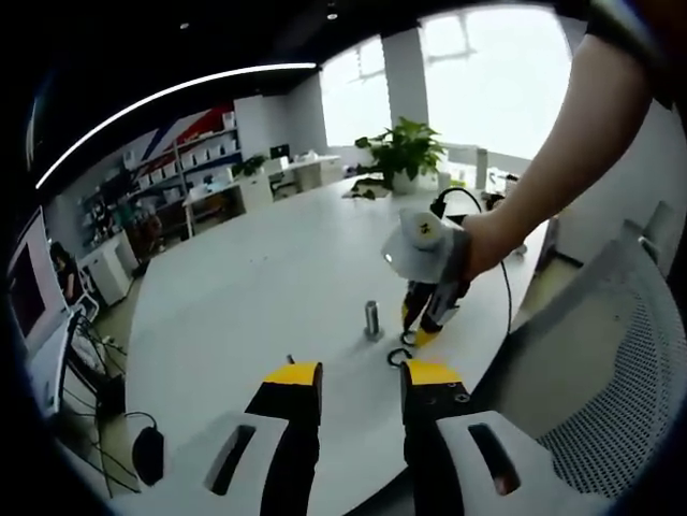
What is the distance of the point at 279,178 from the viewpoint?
4.173 meters

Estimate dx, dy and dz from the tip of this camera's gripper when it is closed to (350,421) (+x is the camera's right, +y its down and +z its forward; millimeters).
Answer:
(-7, 146, 105)

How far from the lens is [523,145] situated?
1.570 meters

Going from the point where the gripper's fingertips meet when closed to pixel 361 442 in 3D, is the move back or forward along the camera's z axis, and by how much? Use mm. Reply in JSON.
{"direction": "forward", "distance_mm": 80}

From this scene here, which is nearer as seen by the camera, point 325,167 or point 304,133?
point 325,167

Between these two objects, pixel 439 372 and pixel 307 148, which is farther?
pixel 307 148

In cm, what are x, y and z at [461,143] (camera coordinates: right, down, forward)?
(115.2, -132.3, 210.5)

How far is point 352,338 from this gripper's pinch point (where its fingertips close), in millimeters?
237

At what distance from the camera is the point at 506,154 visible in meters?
1.759

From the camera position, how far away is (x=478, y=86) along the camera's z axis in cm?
159.3

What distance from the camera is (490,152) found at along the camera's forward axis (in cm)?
187.6

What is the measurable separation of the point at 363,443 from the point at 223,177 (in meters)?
3.484

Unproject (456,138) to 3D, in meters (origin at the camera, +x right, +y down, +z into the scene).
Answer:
(1.112, -1.393, 2.113)

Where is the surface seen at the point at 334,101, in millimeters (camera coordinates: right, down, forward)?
(-431, -2914, 3374)

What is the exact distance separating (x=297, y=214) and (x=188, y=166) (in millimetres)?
4689

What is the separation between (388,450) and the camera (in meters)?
0.191

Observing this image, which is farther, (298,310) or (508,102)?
(508,102)

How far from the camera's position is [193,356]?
1.048 ft

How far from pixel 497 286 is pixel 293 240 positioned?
23.10 inches

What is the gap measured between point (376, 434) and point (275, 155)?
3962 millimetres

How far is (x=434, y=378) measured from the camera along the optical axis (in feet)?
0.293

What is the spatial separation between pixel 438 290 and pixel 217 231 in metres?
1.007

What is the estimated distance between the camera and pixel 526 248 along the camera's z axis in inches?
18.29

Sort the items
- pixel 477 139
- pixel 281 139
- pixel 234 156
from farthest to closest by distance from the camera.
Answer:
pixel 281 139
pixel 234 156
pixel 477 139

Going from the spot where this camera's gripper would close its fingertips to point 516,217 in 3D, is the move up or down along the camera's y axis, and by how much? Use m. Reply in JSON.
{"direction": "up", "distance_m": 0.097}

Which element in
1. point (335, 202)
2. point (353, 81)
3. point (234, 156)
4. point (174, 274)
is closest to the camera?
point (174, 274)

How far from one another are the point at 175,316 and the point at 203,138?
5.130m
